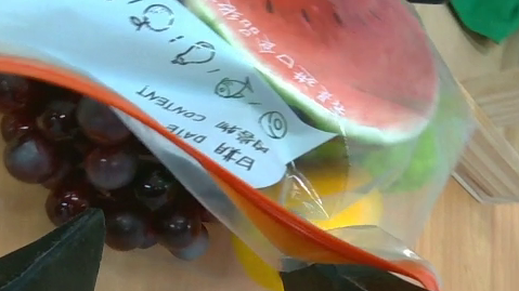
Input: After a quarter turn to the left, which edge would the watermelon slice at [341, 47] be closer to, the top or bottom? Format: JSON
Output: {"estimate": "top"}
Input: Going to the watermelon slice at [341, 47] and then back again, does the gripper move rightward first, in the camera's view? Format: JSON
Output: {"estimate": "yes"}
